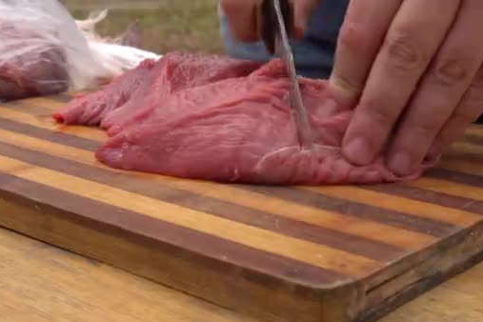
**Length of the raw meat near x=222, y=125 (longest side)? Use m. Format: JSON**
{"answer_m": 0.230}

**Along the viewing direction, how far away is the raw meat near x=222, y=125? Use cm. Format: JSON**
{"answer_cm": 83.4}

